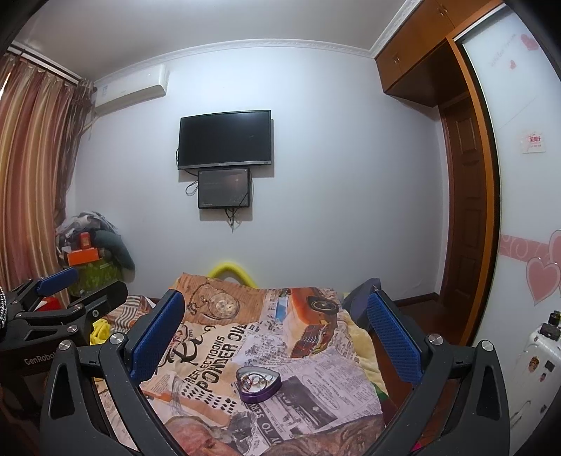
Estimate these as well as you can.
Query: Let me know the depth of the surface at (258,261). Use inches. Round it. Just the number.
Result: 66
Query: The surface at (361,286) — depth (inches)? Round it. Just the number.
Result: 63
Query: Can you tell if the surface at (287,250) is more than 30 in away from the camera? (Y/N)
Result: Y.
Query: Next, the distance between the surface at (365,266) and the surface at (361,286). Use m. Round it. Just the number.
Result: 0.20
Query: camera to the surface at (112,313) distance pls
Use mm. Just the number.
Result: 943
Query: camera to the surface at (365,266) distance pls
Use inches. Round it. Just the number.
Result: 68
